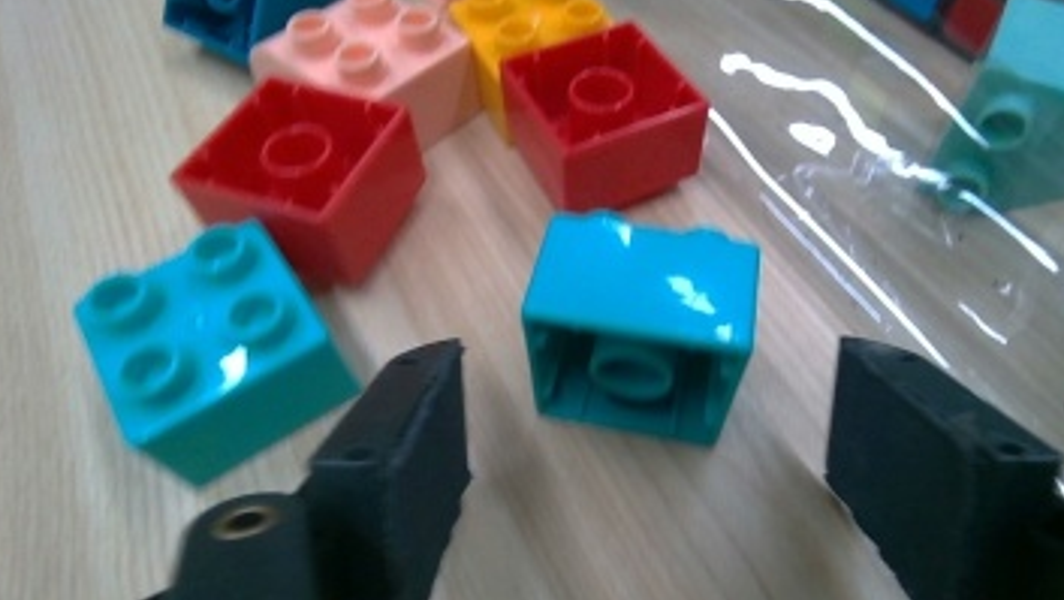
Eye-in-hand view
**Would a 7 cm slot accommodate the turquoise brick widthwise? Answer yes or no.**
Yes.

